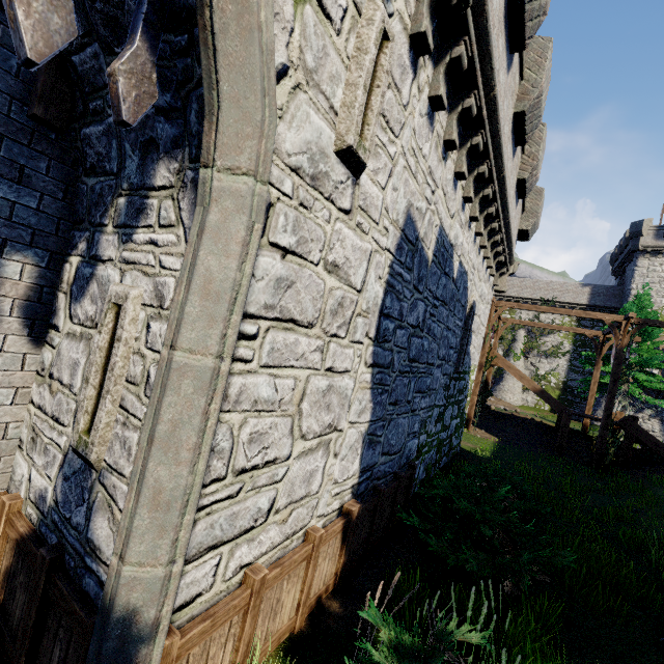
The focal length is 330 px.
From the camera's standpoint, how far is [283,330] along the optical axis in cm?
301

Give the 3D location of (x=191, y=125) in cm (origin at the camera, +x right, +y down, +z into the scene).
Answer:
(-105, -155, 249)

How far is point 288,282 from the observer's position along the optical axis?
9.69 ft

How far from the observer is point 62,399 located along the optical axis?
126 inches

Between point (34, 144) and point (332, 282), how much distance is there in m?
3.22

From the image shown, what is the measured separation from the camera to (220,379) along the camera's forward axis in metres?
2.21

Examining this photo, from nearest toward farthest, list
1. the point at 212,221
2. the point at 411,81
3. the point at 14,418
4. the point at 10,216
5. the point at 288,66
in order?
the point at 212,221, the point at 288,66, the point at 10,216, the point at 14,418, the point at 411,81

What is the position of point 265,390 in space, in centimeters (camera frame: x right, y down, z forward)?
(-59, 52, 294)

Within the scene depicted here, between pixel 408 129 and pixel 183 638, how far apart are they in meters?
5.72

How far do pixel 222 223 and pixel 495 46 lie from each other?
20.9ft

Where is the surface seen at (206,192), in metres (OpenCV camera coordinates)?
(-0.80, -0.89, 2.12)

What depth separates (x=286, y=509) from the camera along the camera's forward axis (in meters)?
3.59

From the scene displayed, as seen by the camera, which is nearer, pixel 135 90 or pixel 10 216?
pixel 135 90

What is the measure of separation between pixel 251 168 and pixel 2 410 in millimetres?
3669

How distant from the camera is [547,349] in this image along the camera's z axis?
137 ft

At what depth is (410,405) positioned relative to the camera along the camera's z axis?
6.93 m

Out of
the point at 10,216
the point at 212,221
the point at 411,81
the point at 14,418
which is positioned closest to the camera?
the point at 212,221

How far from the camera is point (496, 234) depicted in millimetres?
10688

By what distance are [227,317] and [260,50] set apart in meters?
1.63

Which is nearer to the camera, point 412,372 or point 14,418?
point 14,418

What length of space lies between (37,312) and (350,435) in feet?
12.9

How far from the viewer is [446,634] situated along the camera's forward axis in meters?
2.88

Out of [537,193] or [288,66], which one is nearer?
[288,66]
